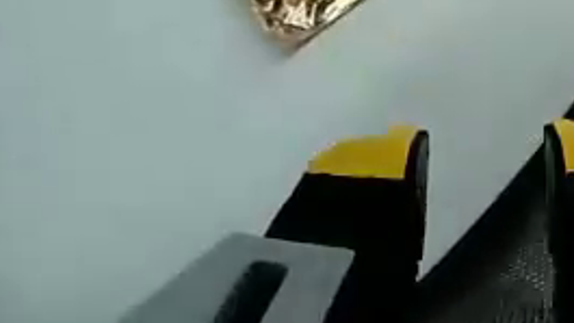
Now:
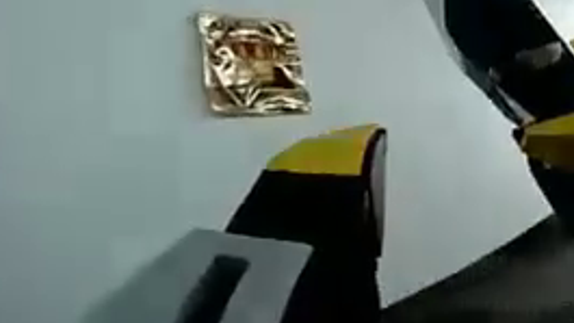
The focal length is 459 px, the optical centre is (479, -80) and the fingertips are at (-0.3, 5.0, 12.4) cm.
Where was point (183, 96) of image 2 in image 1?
[250, 54]
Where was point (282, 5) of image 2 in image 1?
out of view
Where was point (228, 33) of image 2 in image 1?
out of view
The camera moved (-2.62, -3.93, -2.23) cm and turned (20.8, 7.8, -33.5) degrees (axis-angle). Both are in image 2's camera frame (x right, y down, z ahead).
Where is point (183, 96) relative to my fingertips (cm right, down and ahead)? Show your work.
In image 1: (250, 54)
Lens distortion: too large to triangulate
Estimated depth ≈ 18.0 cm
Right of the camera ≈ -14.7 cm
Down from the camera ≈ 8.7 cm
Offset = (right, down, depth) − fingertips = (-14.7, 8.7, 18.0) − (-0.3, 5.0, 12.4) = (-14.4, 3.7, 5.6) cm
Between the fingers? no
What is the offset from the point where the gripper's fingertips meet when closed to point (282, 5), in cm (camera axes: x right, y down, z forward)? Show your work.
In image 1: out of view, so can't triangulate
Estimated depth ≈ 27.4 cm
Right of the camera ≈ -12.7 cm
Down from the camera ≈ 5.5 cm
Offset = (right, down, depth) − fingertips = (-12.7, 5.5, 27.4) − (-0.3, 5.0, 12.4) = (-12.4, 0.5, 15.0) cm
Between the fingers? no
